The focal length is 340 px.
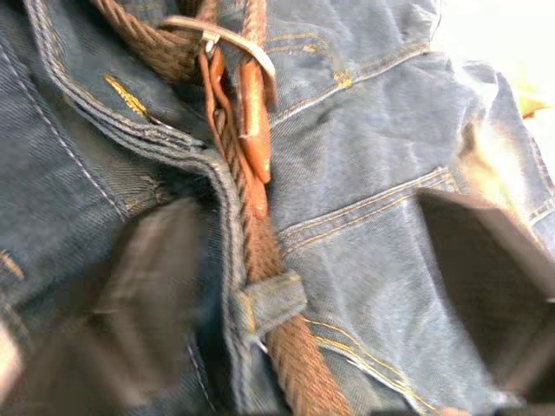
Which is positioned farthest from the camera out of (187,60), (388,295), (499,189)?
(499,189)

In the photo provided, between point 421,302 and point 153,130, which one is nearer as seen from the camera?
point 153,130

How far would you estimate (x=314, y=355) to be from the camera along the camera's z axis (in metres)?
0.09

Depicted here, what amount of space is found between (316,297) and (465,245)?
0.269 ft

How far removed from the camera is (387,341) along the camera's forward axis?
16.1 cm

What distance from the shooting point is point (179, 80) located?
132 millimetres

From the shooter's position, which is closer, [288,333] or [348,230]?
[288,333]

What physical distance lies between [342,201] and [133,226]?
0.12 metres

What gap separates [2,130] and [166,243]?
0.08 meters

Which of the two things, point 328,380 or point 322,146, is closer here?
point 328,380

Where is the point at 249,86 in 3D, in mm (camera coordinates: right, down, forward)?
(-8, -32, 91)

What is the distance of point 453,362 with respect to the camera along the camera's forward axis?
18.0 cm

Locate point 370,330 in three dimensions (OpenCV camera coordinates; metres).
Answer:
(0.043, 0.058, 0.156)

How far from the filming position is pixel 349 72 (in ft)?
0.73

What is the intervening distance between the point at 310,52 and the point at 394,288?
14.4cm

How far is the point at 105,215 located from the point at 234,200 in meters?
0.05

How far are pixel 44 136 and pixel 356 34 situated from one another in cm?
21.6

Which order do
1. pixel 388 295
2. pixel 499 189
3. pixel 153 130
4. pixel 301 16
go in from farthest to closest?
pixel 499 189 > pixel 301 16 > pixel 388 295 > pixel 153 130

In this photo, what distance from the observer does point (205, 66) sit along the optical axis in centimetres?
9.3

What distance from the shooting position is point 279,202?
0.15 m

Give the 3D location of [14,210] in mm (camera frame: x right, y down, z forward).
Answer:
(-75, 2, 95)

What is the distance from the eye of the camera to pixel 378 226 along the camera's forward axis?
0.610 feet

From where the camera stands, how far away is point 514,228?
65mm
